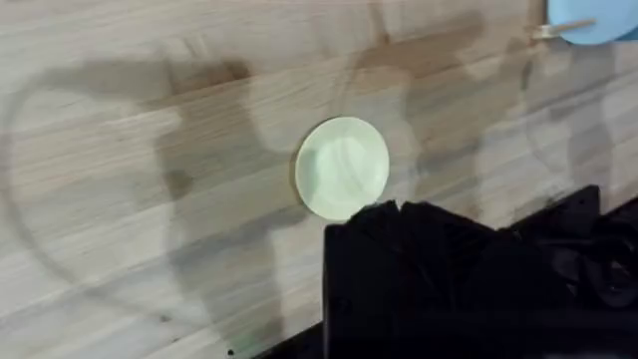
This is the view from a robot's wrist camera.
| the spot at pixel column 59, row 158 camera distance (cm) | 30.0 |
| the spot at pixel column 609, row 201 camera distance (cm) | 63.3 |
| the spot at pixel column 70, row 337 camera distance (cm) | 32.5 |
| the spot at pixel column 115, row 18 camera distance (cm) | 29.9 |
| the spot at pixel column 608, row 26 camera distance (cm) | 43.0 |
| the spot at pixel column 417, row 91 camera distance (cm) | 43.0 |
